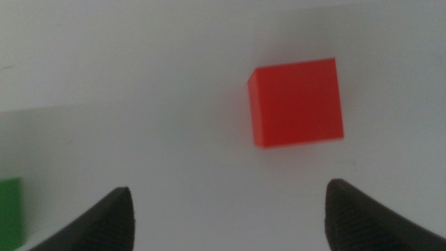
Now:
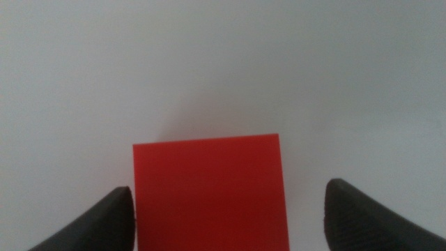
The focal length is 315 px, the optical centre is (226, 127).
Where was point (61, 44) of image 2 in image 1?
[186, 18]
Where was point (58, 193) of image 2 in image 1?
[193, 113]
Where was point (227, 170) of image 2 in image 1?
[310, 81]
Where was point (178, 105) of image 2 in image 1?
[263, 54]
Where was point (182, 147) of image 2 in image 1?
[283, 69]
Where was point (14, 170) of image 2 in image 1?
[165, 100]
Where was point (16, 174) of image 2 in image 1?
[167, 102]
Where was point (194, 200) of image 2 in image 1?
[291, 99]
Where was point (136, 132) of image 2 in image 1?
[238, 73]
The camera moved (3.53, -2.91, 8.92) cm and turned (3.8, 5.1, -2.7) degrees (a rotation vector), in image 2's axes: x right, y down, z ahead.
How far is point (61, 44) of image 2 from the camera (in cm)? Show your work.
Match in image 1: (186, 18)
Lens distortion: small
Without the rotation = (186, 18) rotated by (-3.8, -5.1, 2.7) degrees = (163, 37)
Parallax in x = 163 - 61 = 102 px
Pixels from centre = 163 - 226 = -63 px
Depth = (focal length * move right - pixels from centre * move ahead) / parallax = (315 * 3.53 - (-63) * 8.92) / 102 = (1111.95 - (-561.96)) / 102 = 1673.91 / 102 = 16.4 cm
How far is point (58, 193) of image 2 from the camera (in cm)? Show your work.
Match in image 1: (193, 113)
Lens distortion: small
Without the rotation = (193, 113) rotated by (-3.8, -5.1, 2.7) degrees = (165, 132)
Parallax in x = 165 - 58 = 107 px
Pixels from centre = 165 - 226 = -61 px
Depth = (focal length * move right - pixels from centre * move ahead) / parallax = (315 * 3.53 - (-61) * 8.92) / 107 = (1111.95 - (-544.12)) / 107 = 1656.07 / 107 = 15.5 cm
